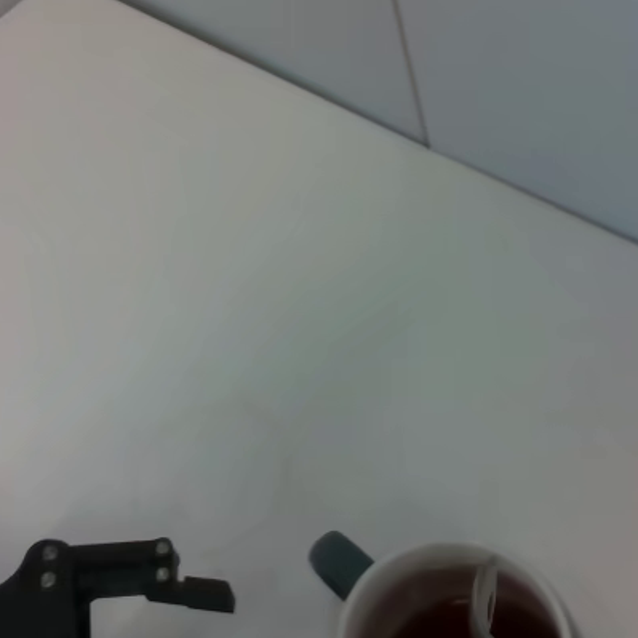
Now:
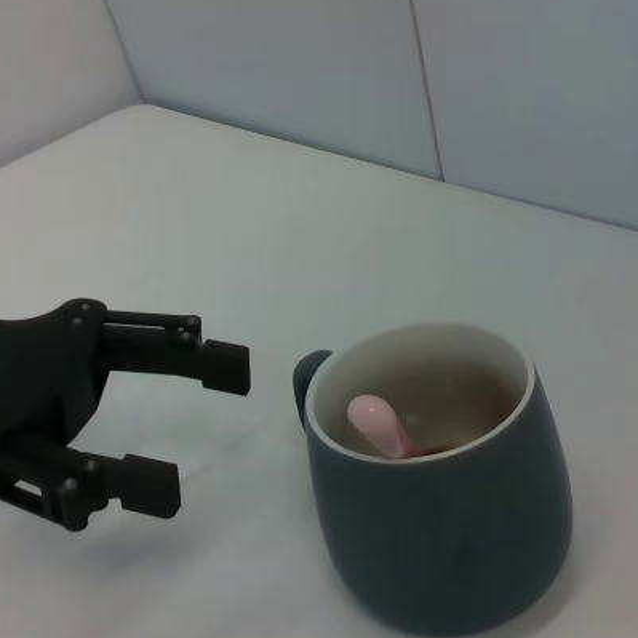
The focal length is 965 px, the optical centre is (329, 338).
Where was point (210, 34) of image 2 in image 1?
out of view
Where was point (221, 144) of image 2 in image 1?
[170, 63]
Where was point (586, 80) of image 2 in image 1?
[601, 116]
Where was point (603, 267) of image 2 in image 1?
[612, 305]
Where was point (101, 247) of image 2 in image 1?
[58, 230]
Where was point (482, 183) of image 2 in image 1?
[475, 164]
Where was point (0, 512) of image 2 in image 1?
hidden
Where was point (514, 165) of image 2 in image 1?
[512, 161]
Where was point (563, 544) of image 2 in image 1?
out of view
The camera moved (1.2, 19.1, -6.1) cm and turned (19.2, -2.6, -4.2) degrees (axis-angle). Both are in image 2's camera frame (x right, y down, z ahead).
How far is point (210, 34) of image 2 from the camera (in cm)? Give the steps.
Same point in image 1: out of view, so can't triangulate
Depth by eye ≈ 74.7 cm
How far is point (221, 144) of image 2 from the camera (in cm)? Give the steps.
Same point in image 1: (170, 63)
Lens distortion: small
With the camera's turn undone = (170, 63) rotated by (-19.2, 2.6, 4.2) degrees = (228, 385)
Parallax in y = 385 − 144 = 241 px
Pixels from centre = 385 − 338 = 47 px
Depth = (focal length × move down − pixels from centre × move ahead) / parallax = (965 × 19.1 − 47 × (-6.1)) / 241 = (18431.5 − (-286.7)) / 241 = 18718.2 / 241 = 77.7 cm
